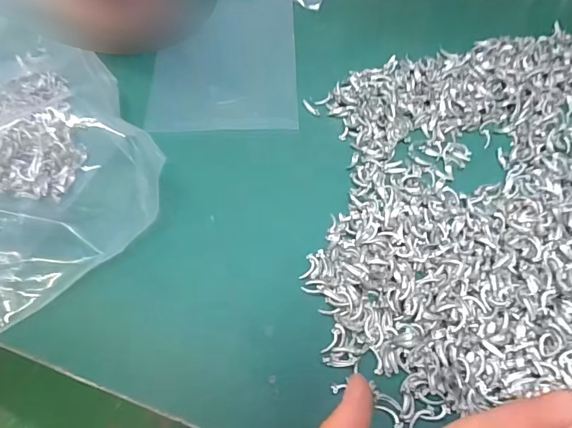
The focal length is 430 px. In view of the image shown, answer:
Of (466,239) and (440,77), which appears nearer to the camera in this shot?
(466,239)

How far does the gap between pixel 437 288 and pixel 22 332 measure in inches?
12.65

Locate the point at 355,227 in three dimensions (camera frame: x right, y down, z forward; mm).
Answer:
(57, 11, 365)

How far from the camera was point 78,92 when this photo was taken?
0.434 metres

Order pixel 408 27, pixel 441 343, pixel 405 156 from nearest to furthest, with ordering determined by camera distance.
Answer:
pixel 441 343 → pixel 405 156 → pixel 408 27

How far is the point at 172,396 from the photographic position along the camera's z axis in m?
0.346

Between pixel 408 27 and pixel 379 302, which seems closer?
pixel 379 302

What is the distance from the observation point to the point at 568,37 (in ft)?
1.569

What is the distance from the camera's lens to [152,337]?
0.347m

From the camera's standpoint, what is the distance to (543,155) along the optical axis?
40.7 cm

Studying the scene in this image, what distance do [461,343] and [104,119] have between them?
1.184 ft

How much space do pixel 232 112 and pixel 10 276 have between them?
0.248m

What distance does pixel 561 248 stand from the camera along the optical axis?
1.152 feet

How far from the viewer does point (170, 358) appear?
0.348 meters

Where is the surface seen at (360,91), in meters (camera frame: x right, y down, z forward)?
(0.073, -0.122, 0.438)

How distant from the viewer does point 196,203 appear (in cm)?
37.9

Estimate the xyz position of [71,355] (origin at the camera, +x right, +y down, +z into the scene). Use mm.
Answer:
(-171, 112, 333)

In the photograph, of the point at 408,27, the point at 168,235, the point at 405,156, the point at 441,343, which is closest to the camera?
the point at 441,343

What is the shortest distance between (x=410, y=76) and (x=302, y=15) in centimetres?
14.7

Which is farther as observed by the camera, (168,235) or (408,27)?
(408,27)

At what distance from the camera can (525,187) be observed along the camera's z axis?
1.269 feet

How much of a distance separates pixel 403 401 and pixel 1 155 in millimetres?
389

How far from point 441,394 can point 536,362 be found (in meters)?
0.069
